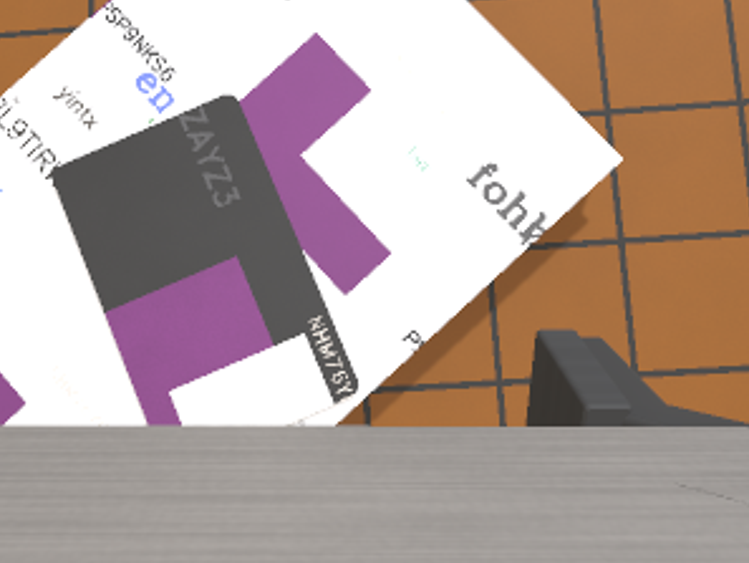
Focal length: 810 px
end effector aim correction toward the book @ column 334, row 117: right: 2.0 cm and up: 2.7 cm
the card @ column 203, row 276 lateral side vs the fingertips: left
distance camera to the card @ column 203, row 276: 21.2 cm
the surface at column 719, row 306 depth along approach from the fingertips: 7.8 cm
the book @ column 334, row 117 depth along approach from the fingertips: 9.3 cm
